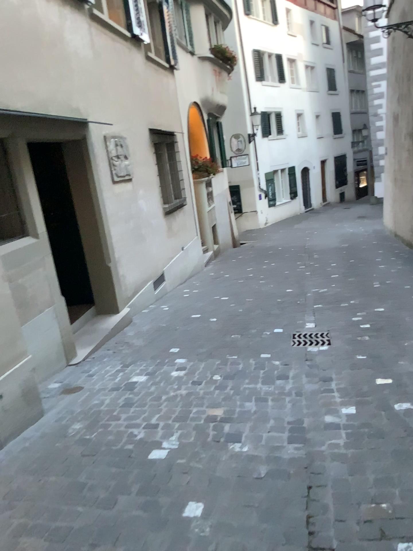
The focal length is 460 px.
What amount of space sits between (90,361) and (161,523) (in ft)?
8.37

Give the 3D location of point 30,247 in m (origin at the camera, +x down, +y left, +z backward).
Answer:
(-0.19, 1.50, -3.90)

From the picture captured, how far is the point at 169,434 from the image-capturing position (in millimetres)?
2738

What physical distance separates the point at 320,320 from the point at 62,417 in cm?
289

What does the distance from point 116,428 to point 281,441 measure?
1.04 m

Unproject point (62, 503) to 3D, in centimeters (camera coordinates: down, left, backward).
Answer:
(110, 67, -214)

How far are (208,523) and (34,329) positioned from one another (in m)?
2.49

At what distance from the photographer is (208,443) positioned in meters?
2.61

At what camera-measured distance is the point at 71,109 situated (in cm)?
486

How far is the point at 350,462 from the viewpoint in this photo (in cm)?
230

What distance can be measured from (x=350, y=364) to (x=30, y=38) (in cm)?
410

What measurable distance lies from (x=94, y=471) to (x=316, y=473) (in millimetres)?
1139

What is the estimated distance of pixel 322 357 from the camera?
387 cm

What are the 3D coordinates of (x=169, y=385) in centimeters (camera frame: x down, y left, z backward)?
(90, 28, -355)

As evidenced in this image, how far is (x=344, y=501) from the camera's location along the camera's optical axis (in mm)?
2016

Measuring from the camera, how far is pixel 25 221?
3992 mm

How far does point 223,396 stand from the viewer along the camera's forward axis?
128 inches

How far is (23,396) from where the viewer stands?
300cm
